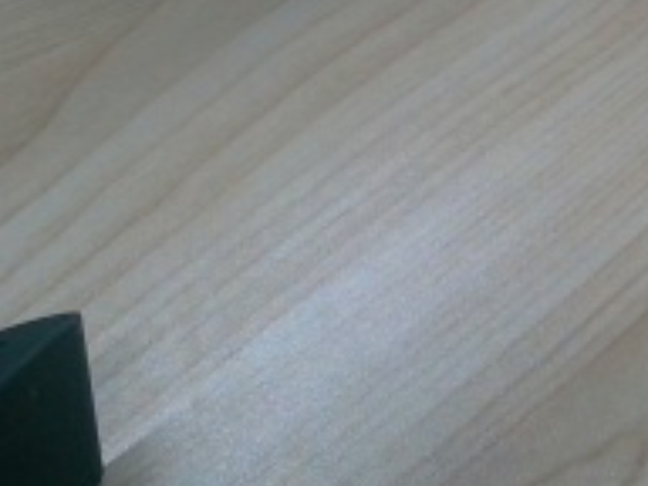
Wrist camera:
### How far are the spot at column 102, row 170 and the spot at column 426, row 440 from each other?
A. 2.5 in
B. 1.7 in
A. 2.5 in

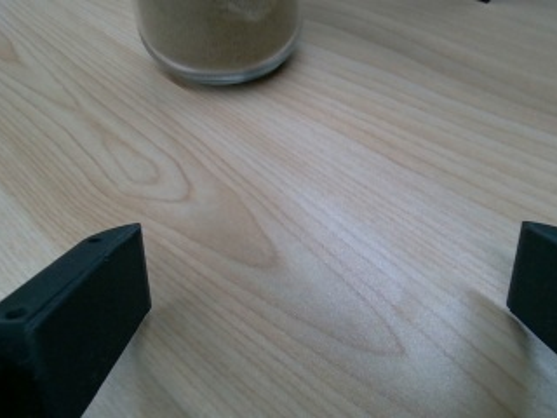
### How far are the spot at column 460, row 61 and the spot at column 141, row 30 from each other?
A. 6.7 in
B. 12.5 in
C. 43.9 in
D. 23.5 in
A. 6.7 in

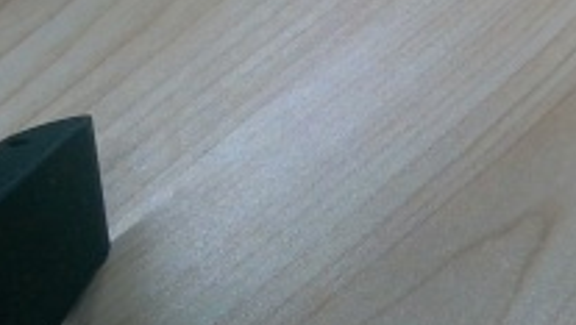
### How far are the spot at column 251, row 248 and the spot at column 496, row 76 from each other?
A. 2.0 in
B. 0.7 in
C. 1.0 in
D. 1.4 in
A. 2.0 in

